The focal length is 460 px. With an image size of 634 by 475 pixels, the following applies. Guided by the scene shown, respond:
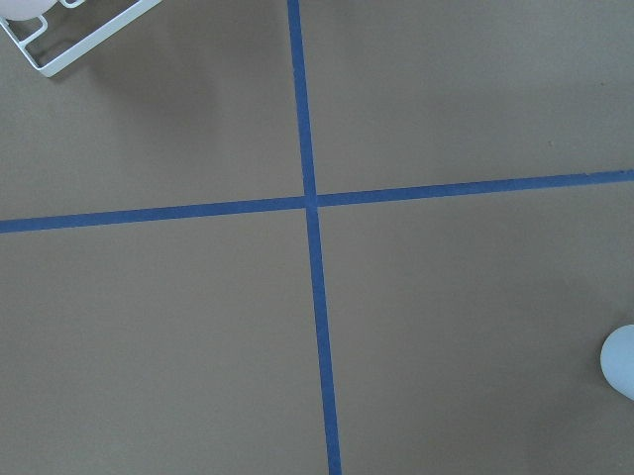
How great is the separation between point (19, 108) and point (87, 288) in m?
0.157

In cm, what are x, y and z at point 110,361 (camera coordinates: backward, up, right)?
(-36.3, -9.6, -16.3)

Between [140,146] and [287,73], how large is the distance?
0.443 feet

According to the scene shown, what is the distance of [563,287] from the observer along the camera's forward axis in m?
0.382

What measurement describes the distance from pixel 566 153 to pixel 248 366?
318 millimetres

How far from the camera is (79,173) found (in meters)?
0.371

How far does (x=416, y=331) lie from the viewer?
37.5 cm

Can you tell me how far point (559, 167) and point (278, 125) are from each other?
0.779ft

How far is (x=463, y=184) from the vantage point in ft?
1.256

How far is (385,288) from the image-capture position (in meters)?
0.376

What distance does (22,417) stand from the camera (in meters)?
0.358

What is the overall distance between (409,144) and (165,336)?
0.827 ft

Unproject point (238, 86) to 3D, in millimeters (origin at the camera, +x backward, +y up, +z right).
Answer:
(-380, 127, -66)

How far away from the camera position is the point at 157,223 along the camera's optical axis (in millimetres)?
371

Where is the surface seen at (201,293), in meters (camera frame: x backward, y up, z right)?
(-0.369, -0.043, -0.093)

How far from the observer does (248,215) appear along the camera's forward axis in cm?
37.4

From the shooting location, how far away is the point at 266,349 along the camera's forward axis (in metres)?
0.369

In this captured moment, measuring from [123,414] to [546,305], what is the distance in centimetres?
35.2
